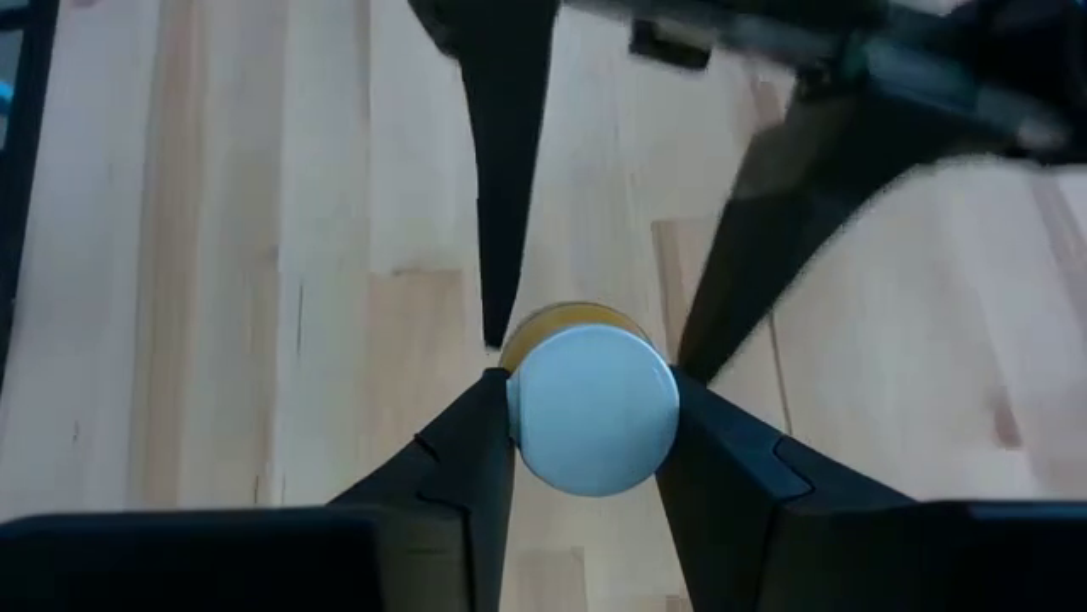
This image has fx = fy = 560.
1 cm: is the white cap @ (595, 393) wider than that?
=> yes
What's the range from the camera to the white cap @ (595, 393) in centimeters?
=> 8.5
